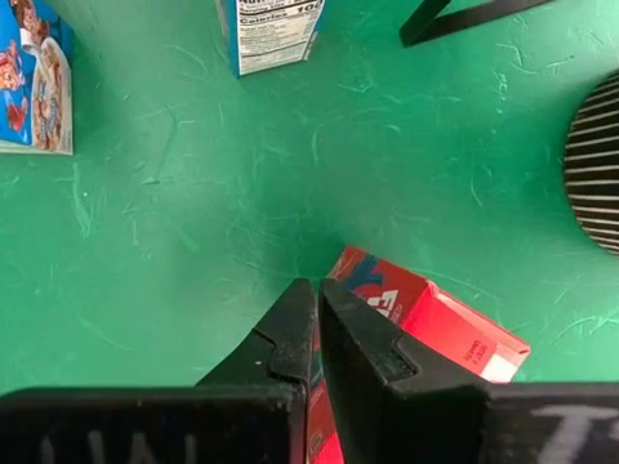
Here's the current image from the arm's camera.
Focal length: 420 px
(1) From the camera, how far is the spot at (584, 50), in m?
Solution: approximately 0.261 meters
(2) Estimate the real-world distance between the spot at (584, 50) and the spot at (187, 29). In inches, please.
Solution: approximately 9.3 inches
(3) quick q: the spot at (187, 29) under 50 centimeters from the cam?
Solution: yes
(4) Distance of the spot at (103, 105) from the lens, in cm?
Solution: approximately 22.8 centimeters
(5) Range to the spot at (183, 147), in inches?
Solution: approximately 9.3 inches
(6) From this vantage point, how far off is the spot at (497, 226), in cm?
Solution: approximately 26.2 centimeters
